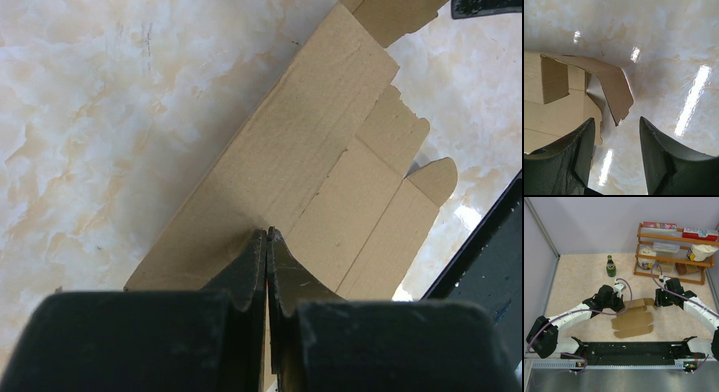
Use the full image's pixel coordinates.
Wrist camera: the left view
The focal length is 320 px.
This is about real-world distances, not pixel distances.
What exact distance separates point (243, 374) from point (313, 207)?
200 millimetres

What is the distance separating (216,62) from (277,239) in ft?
0.532

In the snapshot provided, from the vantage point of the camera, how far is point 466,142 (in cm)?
30.7

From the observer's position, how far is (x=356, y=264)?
0.882 feet

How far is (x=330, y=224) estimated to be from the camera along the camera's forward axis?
26.1 centimetres

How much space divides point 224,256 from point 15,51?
0.617 ft

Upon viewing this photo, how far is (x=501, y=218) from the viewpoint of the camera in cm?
32.2

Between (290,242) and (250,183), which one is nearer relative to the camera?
(250,183)

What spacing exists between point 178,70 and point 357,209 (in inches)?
6.99

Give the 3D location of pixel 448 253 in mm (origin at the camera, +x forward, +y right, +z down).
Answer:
(301, 174, 54)

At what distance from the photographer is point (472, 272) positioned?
308 mm

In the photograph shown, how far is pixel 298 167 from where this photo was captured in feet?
0.517

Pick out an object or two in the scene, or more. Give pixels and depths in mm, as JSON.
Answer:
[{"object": "cardboard panel", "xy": [310, 139], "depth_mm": 159}]

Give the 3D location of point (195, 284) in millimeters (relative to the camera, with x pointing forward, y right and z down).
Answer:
(142, -31, 39)

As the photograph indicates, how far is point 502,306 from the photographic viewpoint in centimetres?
31.6

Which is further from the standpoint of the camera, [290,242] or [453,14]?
[290,242]

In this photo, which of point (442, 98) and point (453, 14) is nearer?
point (453, 14)

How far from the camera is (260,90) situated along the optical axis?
0.803 ft
